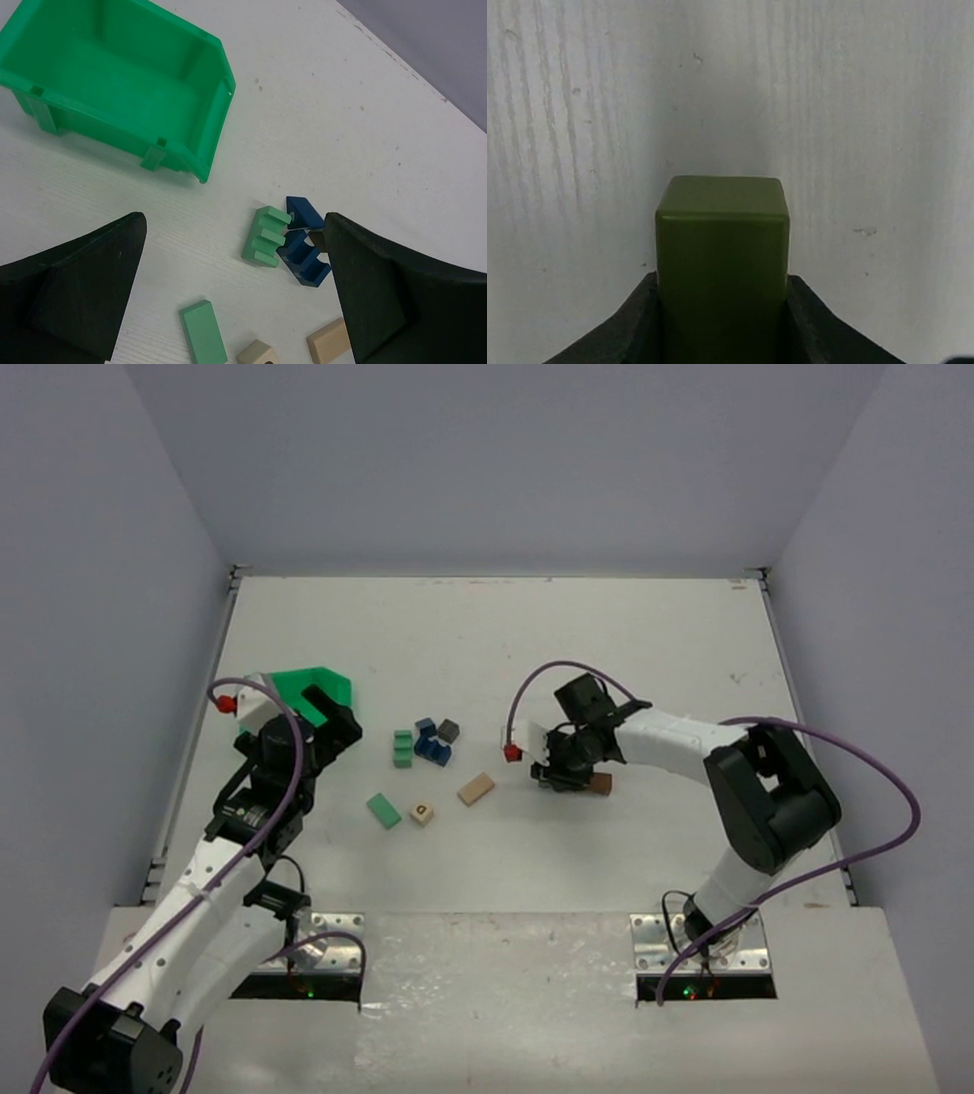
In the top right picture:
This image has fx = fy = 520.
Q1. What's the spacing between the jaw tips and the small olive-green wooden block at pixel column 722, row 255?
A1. That's about 3 centimetres.

